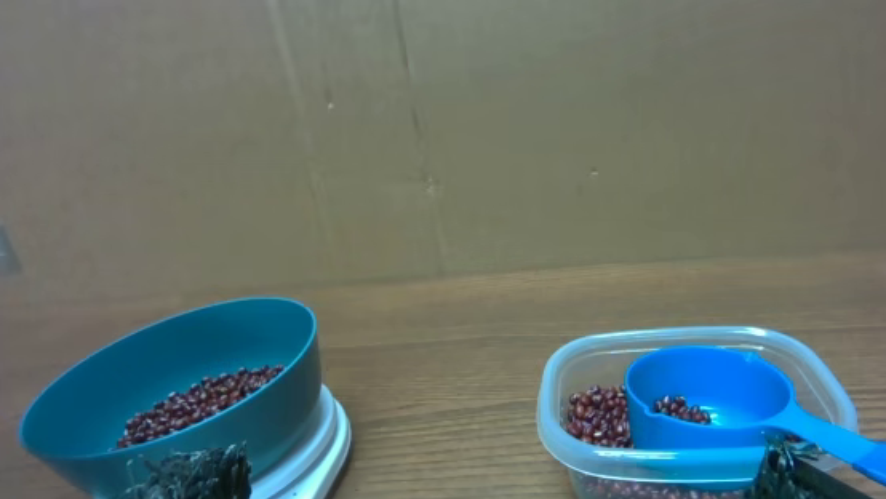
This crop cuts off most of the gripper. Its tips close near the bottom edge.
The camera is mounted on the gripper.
**Question:** Please say distance from gripper finger tip until the small blue scoop near (726, 381).
**Answer:** 0.263 m in a straight line.

**Question:** How distant is the bowl near (247, 333) from the gripper fingertips?
**Answer:** Roughly 0.366 m.

**Question:** what's the side-to-side gap from the fingers to the white scale near (293, 487)
**Answer:** 0.133 m left, roughly.

**Question:** Up or down, and how much, to bring the fingers in line with the white scale near (293, 487) in the wrist camera picture?
**Answer:** Around 0.178 m down, I think.

**Question:** Along the approach axis only, how far from the fingertips to the white scale near (293, 487)?
**Answer:** Estimated 0.169 m.

